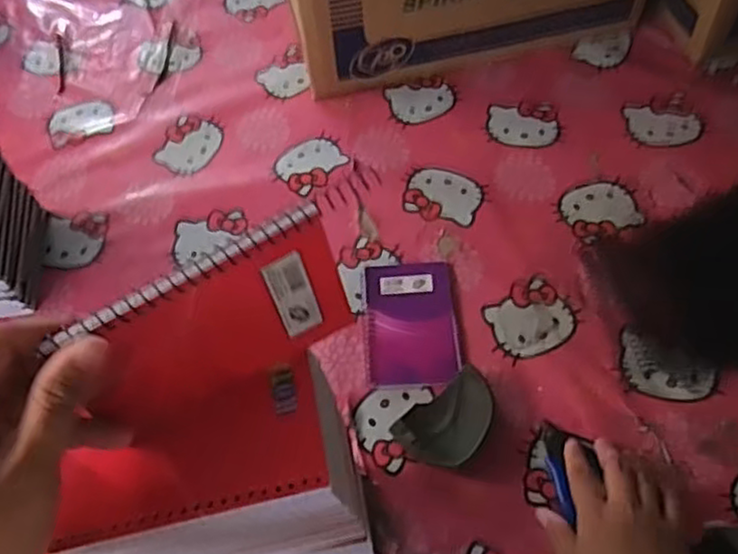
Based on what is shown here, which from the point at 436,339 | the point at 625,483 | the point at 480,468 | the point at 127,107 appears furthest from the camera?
the point at 127,107

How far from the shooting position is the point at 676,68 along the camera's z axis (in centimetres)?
80.8

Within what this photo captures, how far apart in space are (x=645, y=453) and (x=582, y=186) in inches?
11.34

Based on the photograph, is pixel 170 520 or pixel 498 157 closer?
pixel 170 520

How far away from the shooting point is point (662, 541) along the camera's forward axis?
50.5 centimetres

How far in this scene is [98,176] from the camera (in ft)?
2.57

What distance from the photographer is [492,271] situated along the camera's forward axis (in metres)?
0.68

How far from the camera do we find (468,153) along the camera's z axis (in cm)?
76.4

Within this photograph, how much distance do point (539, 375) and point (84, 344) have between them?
43.6 centimetres

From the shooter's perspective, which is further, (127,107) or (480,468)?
(127,107)

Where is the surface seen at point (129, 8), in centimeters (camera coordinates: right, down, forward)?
(-32.5, -36.4, 94.4)

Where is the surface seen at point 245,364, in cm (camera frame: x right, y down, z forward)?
(-6.3, 4.4, 35.3)

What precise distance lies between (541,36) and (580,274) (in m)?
0.33

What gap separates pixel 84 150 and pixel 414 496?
54.5 cm

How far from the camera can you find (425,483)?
0.57 m

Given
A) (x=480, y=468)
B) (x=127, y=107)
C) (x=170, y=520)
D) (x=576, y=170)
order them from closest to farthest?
(x=170, y=520) → (x=480, y=468) → (x=576, y=170) → (x=127, y=107)

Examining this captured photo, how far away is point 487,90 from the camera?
2.662 feet

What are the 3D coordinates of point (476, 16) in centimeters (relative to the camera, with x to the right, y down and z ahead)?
(11.9, -29.0, 77.5)

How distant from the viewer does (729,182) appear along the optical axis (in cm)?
70.3

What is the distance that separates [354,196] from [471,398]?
263 millimetres

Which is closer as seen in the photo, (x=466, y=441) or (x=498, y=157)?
(x=466, y=441)

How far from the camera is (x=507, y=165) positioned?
0.75m

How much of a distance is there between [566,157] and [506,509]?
1.266 ft
